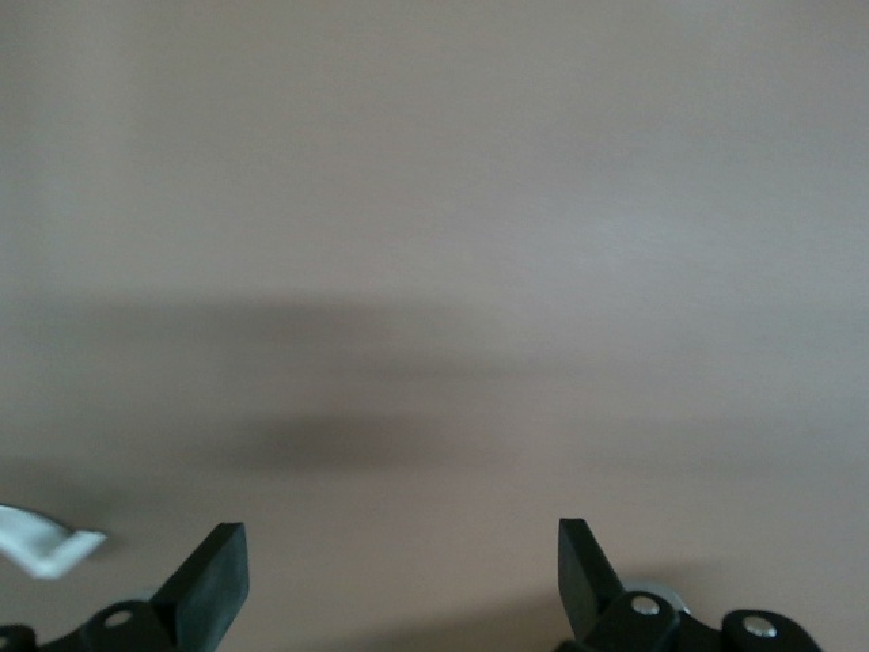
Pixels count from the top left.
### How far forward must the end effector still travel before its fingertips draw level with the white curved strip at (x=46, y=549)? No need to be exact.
I'd say 17 centimeters.

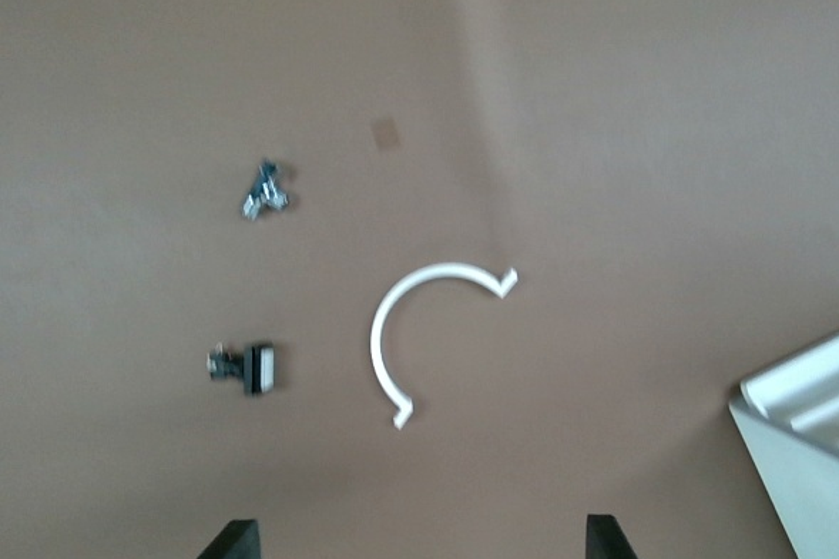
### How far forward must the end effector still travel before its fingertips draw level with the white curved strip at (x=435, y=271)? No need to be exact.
I'd say 41 centimeters.

